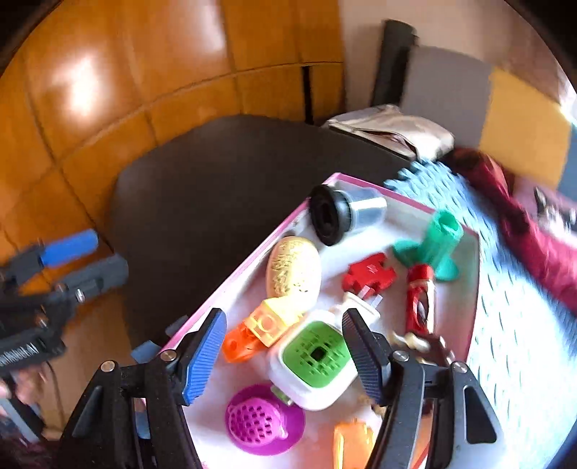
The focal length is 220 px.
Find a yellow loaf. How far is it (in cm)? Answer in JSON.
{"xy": [294, 272], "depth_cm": 17.2}
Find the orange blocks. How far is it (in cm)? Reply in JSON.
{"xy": [258, 330], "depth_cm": 14.0}
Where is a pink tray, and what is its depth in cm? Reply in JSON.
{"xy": [249, 260], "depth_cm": 18.5}
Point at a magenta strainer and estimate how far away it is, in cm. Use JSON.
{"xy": [263, 420], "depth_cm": 9.6}
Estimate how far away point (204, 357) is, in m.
0.082
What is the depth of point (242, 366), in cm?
15.4
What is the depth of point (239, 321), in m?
0.178
